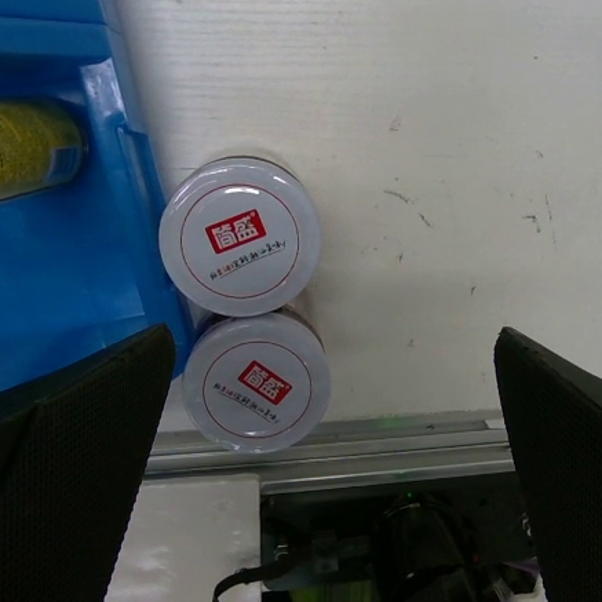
1. Ignore everything else; how wide is the jar lid at (255,374)?
(a) 12.3 cm
(b) 5.9 cm
(c) 8.5 cm
(b)
2. Given the blue bin and the jar lid at (255,374), return the one farther from the camera.
(a) the blue bin
(b) the jar lid
(a)
